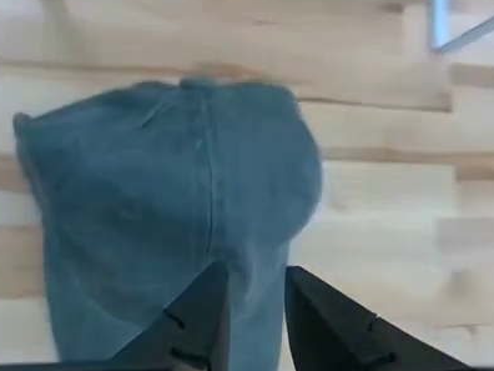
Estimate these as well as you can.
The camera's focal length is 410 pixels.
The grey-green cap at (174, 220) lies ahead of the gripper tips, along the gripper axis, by 6.1 centimeters.
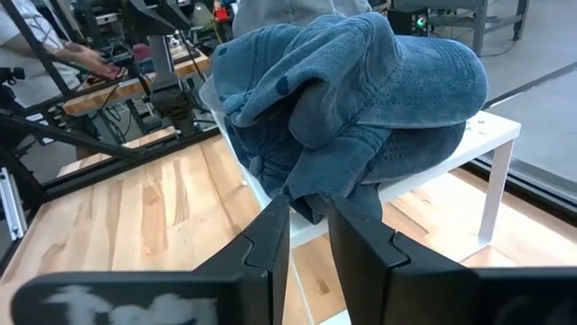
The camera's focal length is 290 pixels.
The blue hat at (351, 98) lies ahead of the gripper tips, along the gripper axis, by 6.9 centimeters.
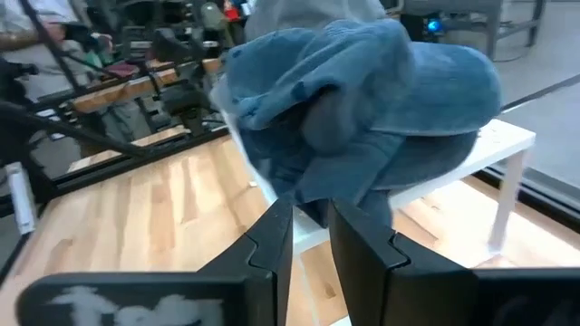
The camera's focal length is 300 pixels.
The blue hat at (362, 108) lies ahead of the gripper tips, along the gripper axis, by 6.6 centimeters.
